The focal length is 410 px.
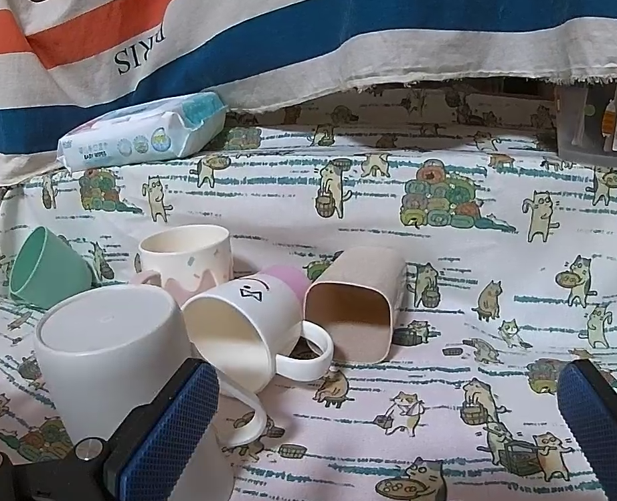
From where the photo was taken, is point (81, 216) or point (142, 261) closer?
point (142, 261)

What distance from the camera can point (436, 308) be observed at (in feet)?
1.279

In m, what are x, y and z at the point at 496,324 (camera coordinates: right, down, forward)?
(0.183, 0.074, 0.371)

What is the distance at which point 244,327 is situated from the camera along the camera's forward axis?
0.288 m

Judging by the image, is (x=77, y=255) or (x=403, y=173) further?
(x=77, y=255)

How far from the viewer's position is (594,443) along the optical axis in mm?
70

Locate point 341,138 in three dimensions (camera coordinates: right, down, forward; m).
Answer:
(0.035, -0.128, 0.456)

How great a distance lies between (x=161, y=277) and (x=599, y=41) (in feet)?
1.294

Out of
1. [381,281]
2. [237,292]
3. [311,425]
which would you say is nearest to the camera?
[311,425]

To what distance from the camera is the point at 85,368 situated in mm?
139

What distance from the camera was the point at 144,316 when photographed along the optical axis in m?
0.169

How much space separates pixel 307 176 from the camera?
0.381 metres

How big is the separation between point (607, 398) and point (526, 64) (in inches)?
14.09

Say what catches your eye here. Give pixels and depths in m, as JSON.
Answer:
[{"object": "white mug", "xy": [242, 334], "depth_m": 0.292}, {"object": "beige square cup", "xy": [356, 307], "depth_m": 0.354}]

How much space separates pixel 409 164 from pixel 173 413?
31.6 centimetres

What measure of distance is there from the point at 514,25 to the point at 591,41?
100 mm

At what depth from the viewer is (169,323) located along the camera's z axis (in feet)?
0.546

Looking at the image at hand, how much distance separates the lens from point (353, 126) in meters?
0.475
